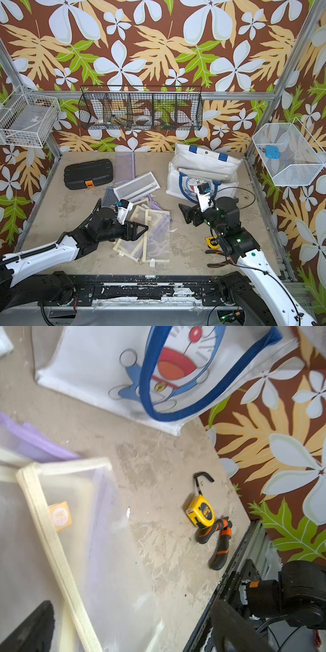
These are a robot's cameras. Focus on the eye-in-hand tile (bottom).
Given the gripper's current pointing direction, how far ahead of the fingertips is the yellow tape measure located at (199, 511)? 10.2 inches
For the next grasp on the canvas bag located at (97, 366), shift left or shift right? Left
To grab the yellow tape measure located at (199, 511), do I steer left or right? Right
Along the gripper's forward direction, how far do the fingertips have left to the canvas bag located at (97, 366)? 9.9 inches
